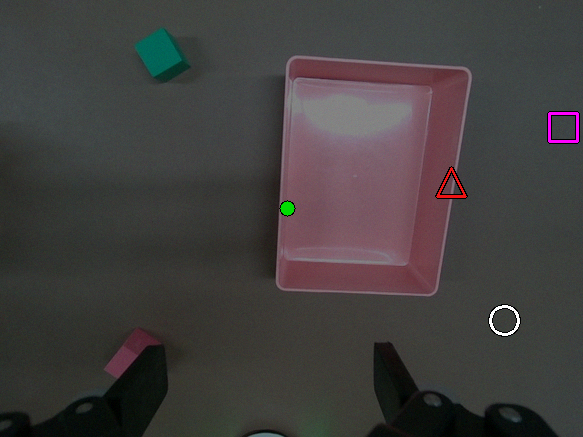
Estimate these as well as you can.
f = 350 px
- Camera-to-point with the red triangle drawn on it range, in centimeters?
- approx. 49.7 centimeters
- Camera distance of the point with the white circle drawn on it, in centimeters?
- approx. 65.0 centimeters
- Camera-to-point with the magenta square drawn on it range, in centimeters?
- approx. 56.6 centimeters
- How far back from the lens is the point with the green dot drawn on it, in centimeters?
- approx. 59.4 centimeters
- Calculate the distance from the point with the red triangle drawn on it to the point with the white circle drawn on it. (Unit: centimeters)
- approx. 33.2 centimeters
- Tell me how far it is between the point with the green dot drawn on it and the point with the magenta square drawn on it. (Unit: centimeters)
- approx. 46.8 centimeters
